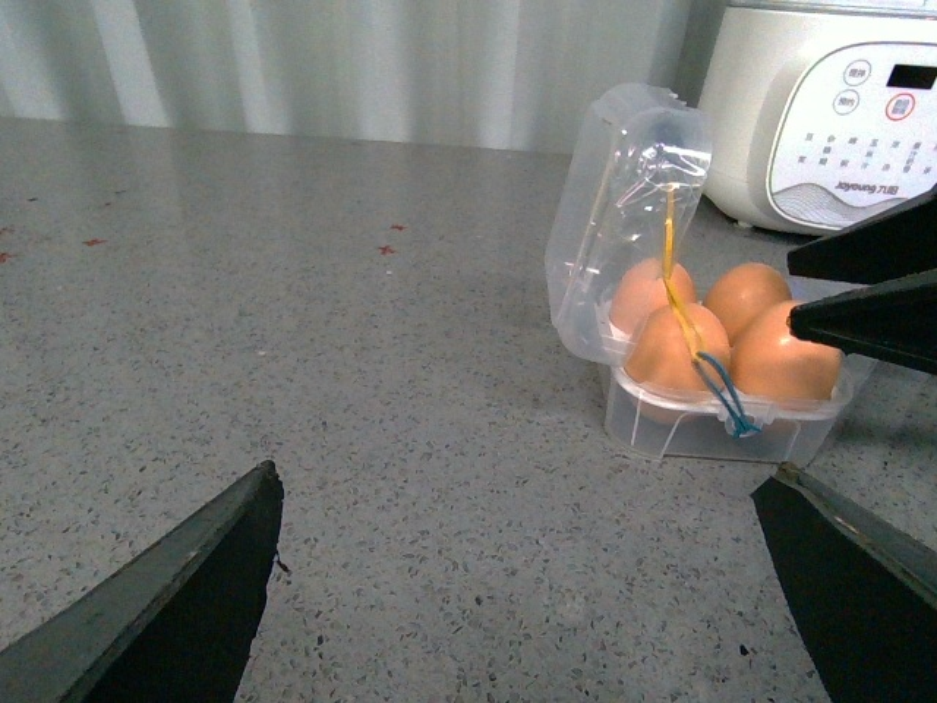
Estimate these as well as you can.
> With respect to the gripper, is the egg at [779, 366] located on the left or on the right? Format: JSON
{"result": "right"}
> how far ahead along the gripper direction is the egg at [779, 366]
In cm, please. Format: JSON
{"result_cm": 12.7}
